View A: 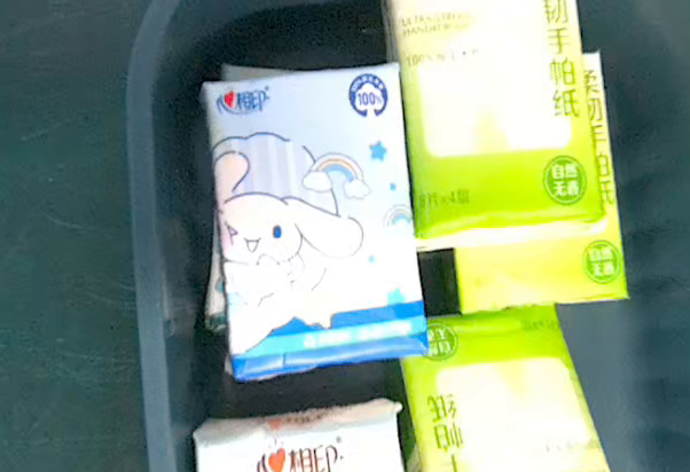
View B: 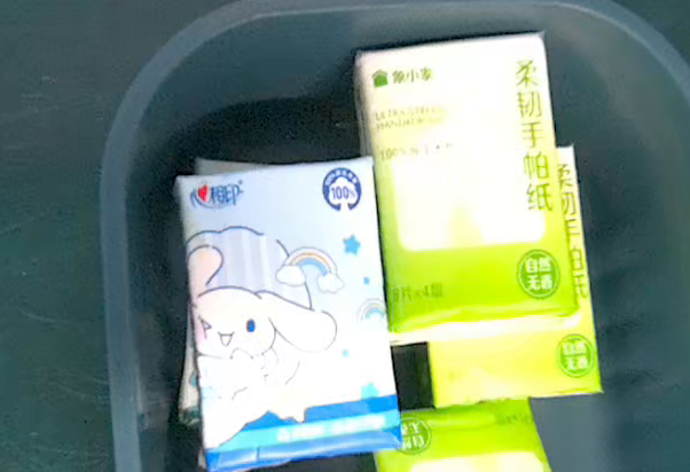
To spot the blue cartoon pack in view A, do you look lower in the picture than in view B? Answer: no
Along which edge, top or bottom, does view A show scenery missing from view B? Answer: bottom
